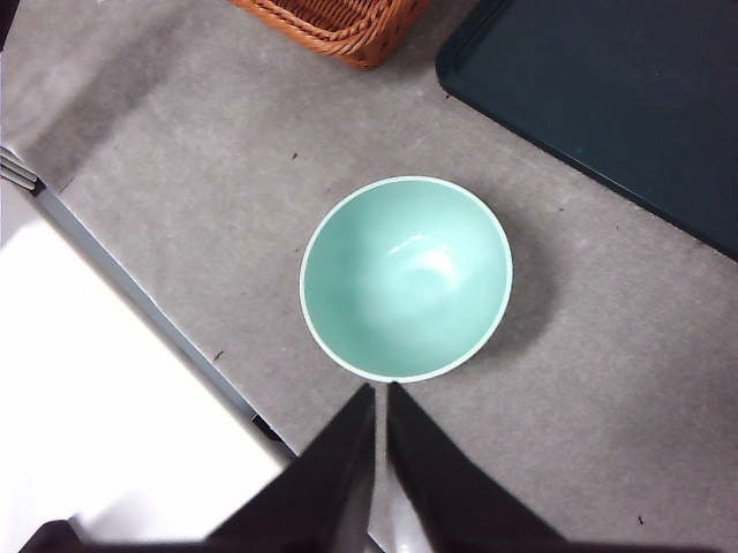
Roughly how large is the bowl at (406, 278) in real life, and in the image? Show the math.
True span ≈ 12.5 cm
Edges: (300, 279), (511, 279)
Apparent span = 511 - 300 = 211 px
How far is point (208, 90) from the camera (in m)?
0.440
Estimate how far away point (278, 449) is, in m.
0.335
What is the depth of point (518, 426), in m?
0.300
